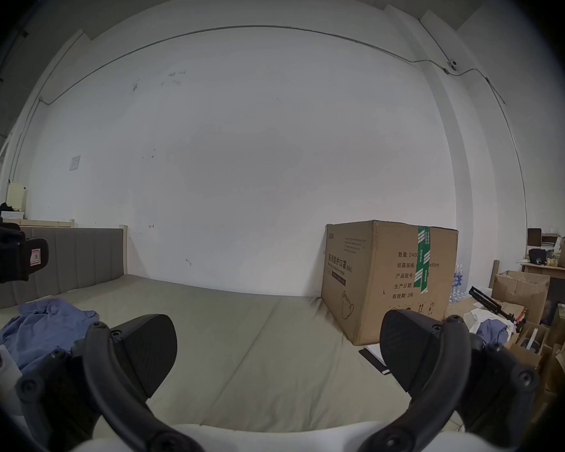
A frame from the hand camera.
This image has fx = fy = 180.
[request] If I'm looking through this camera, how far away is point <228, 90>?
A. 1.93 m
B. 1.20 m
[reply] B
[request] Is point <272, 145> out past 2.9 m from the camera?
A. No
B. Yes
[reply] A
[request] Find the distance between point <272, 145> and point <159, 172>.
A. 0.88 m
B. 0.54 m
[reply] A
